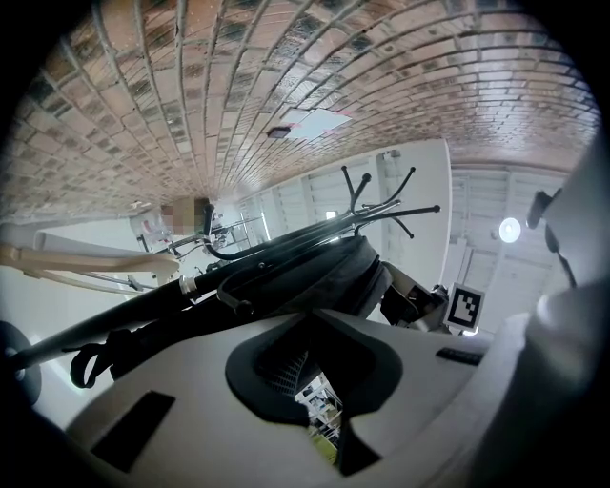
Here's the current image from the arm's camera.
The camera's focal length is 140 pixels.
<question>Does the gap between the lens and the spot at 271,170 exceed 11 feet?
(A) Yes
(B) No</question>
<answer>B</answer>
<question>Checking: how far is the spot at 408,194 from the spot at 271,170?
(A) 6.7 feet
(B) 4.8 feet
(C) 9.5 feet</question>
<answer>B</answer>
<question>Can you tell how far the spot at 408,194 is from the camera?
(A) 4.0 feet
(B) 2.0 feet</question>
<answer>A</answer>
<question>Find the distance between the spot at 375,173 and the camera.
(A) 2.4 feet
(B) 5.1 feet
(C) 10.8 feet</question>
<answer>B</answer>
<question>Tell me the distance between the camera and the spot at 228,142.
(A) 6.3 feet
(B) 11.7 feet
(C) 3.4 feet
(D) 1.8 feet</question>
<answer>D</answer>
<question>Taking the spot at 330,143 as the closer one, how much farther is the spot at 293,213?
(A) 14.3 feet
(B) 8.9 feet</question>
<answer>B</answer>
